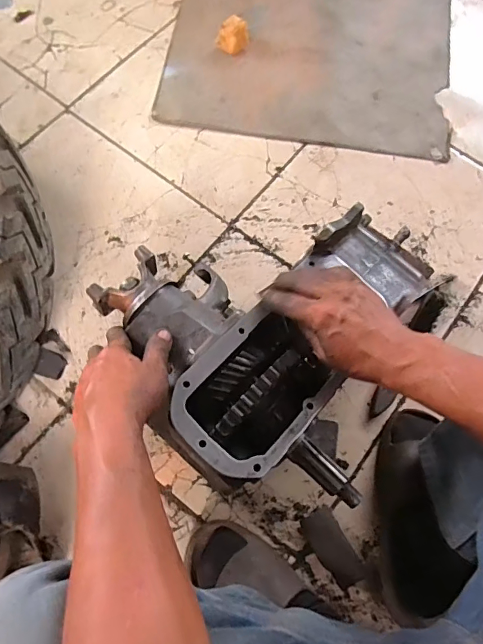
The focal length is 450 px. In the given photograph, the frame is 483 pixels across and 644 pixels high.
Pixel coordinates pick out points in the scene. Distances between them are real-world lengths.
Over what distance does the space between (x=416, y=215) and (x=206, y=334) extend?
0.529 meters

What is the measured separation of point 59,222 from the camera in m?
0.773

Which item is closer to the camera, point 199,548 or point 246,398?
point 246,398

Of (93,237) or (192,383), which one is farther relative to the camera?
(93,237)

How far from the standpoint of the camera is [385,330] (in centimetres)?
41.2

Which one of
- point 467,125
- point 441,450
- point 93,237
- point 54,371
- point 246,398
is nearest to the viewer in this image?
point 246,398

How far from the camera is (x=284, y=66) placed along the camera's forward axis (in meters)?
0.908

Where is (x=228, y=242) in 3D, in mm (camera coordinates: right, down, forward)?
(-22, -139, 786)

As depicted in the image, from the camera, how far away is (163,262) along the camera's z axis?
76.3 centimetres

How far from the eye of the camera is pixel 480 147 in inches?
34.43

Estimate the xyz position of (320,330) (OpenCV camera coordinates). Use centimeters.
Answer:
(7.4, 0.8, 42.1)

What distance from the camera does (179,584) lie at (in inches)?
10.77

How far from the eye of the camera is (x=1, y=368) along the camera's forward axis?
568 mm

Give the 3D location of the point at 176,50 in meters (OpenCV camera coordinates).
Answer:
(-0.132, -0.551, 0.914)

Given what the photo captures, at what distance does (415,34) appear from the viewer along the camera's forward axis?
964 mm

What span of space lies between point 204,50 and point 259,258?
468 millimetres

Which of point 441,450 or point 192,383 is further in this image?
point 441,450

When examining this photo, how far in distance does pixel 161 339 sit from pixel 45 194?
48.5 cm

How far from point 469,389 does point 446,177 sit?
2.017 ft

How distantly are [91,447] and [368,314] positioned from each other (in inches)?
10.50

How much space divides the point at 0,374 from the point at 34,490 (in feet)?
0.516

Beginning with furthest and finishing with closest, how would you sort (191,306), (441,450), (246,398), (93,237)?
1. (93,237)
2. (441,450)
3. (191,306)
4. (246,398)

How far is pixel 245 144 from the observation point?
2.781 ft
